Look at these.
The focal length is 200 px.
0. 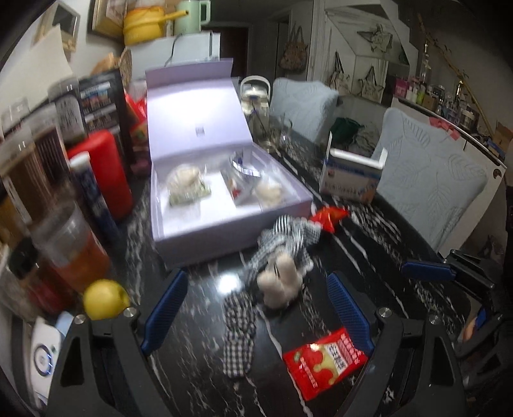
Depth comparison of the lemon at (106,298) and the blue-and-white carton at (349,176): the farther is the blue-and-white carton.
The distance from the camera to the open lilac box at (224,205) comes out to 336 mm.
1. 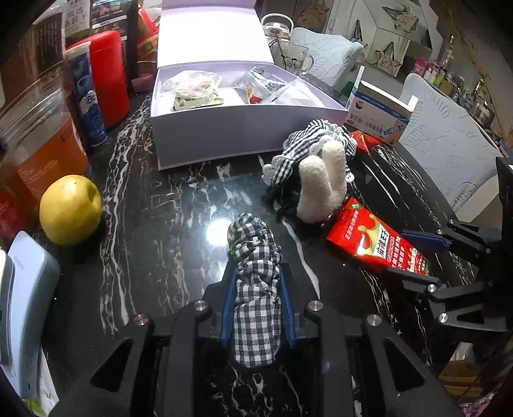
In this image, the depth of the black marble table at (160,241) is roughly 134 mm.
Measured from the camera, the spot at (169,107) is 248 mm away.
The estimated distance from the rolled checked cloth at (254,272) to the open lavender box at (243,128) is 136 mm.
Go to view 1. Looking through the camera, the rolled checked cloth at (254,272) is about 102 mm away.
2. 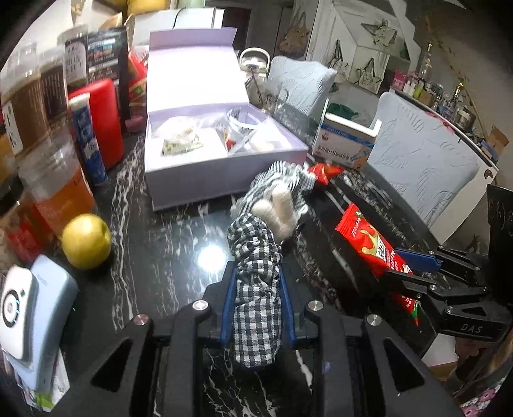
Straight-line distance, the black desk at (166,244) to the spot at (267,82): 458 mm.
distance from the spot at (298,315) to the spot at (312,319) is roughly 7 mm
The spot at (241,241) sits 112 mm from the camera.
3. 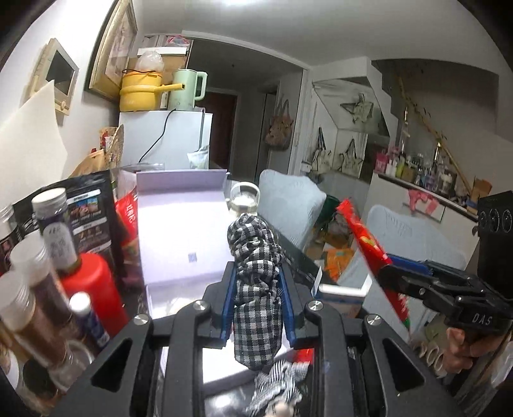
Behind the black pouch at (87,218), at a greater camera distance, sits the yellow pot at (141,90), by 421 mm.
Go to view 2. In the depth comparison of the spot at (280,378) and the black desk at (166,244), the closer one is the spot at (280,378).
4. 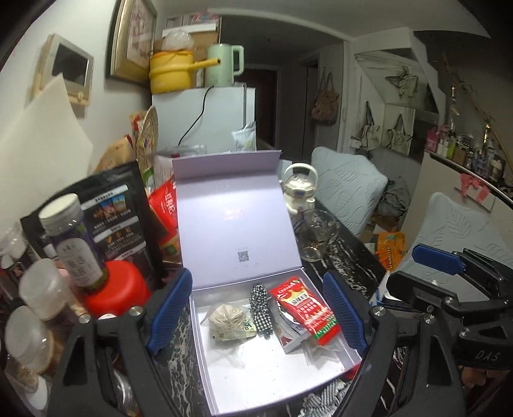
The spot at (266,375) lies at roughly 233 mm from the camera.
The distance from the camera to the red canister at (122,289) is 197 mm.
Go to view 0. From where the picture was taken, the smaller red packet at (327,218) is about 282 mm away.
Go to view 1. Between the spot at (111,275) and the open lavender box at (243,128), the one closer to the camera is the spot at (111,275).
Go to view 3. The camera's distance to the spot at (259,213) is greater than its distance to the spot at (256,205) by 350 mm.
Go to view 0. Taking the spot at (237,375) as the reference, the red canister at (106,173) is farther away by 101 mm.
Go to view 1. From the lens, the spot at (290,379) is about 91 mm away.
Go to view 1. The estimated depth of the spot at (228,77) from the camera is 302 mm.
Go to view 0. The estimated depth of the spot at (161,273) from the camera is 234 mm.
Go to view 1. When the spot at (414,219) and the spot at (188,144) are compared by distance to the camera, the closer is the spot at (188,144).
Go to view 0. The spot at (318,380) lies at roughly 138 mm from the camera.
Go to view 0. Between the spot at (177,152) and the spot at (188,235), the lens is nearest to the spot at (188,235).
